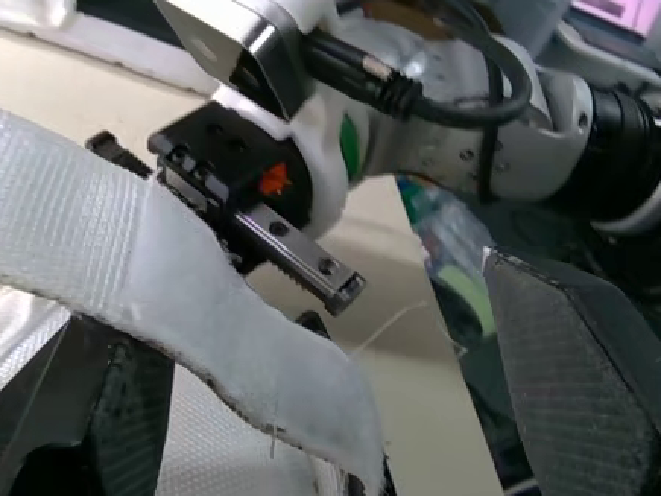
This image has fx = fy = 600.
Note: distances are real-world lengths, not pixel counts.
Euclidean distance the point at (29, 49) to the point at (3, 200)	30.7 cm
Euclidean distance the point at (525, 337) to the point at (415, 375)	20.9 cm
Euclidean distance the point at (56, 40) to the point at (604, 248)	31.5 cm
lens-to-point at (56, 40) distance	32.4 cm
